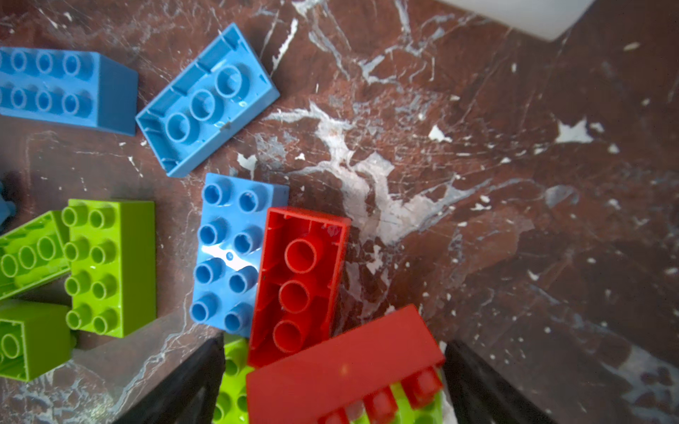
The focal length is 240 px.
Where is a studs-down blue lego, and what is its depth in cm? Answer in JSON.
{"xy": [222, 90], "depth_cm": 10.8}
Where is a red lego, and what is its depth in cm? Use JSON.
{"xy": [302, 390], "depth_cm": 7.6}
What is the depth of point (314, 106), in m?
0.111
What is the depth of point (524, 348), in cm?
10.2
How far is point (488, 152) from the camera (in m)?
0.099
